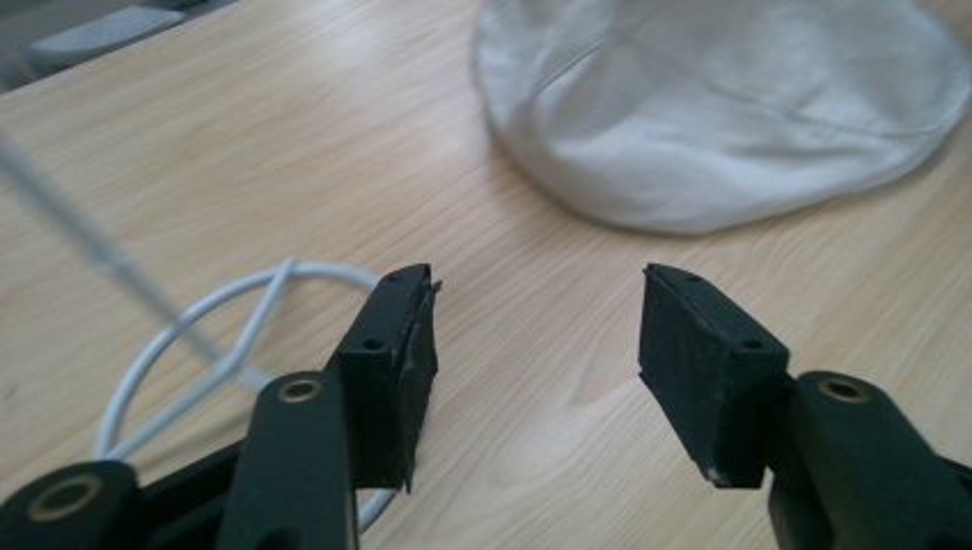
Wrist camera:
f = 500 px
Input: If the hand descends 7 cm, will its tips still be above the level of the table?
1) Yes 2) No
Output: 1) Yes
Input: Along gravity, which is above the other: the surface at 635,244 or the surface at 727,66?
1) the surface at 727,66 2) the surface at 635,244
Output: 1) the surface at 727,66
